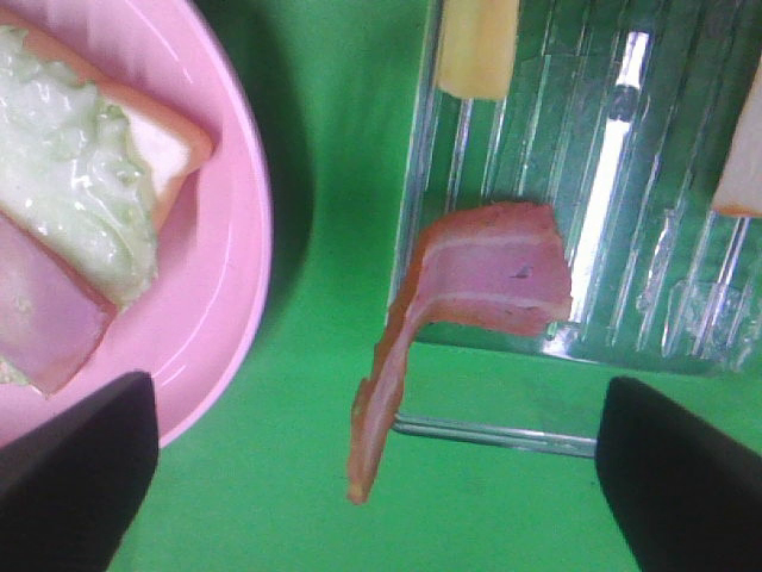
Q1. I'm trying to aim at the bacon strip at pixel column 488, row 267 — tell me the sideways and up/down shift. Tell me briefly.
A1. The move is 3.8 centimeters to the right and 0.0 centimeters up.

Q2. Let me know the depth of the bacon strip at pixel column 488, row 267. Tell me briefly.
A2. The bacon strip at pixel column 488, row 267 sits about 19.9 centimeters away.

